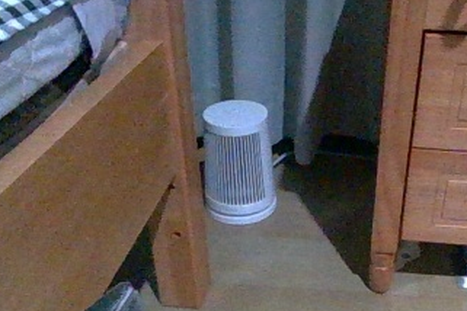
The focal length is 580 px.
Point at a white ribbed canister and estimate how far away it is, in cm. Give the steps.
Location: (239, 166)
Opposite edges: (237, 100), (241, 222)
Span in the image = √((241 - 237)² + (222 - 100)²) = 122 px
Actual span ≈ 20.7 cm
Depth = focal length × actual span / span in the image = 580 × 20.7 / 122 = 98.4 cm
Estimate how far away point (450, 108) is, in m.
0.706
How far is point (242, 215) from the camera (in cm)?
99.0
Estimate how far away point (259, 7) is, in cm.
97.5
